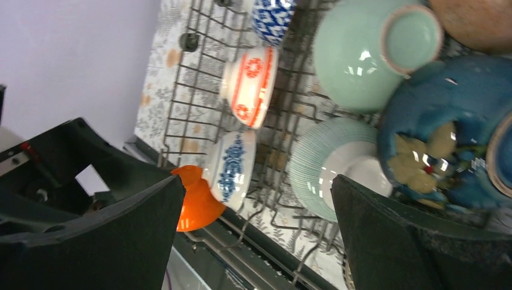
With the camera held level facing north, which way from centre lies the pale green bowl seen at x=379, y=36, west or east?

east

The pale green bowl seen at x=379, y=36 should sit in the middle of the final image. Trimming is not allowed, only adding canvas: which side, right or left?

right

